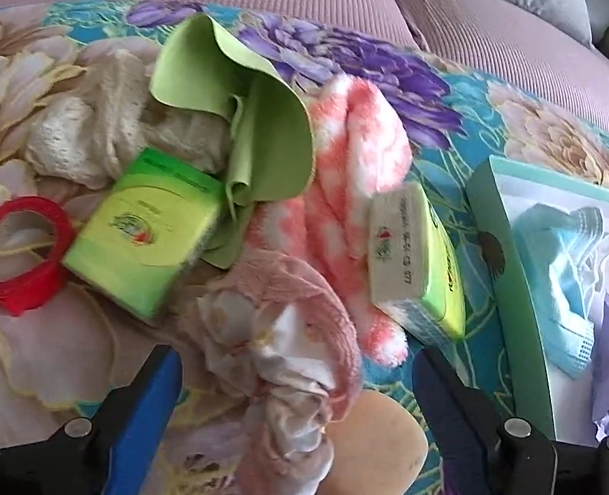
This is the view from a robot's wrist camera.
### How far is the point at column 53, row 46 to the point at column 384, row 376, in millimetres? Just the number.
320

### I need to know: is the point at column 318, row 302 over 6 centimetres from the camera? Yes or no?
Yes.

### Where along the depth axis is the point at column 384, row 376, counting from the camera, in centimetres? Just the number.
15.9

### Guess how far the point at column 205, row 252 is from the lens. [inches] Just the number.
6.6

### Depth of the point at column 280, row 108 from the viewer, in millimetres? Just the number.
149

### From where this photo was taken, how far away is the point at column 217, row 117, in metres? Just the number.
0.160

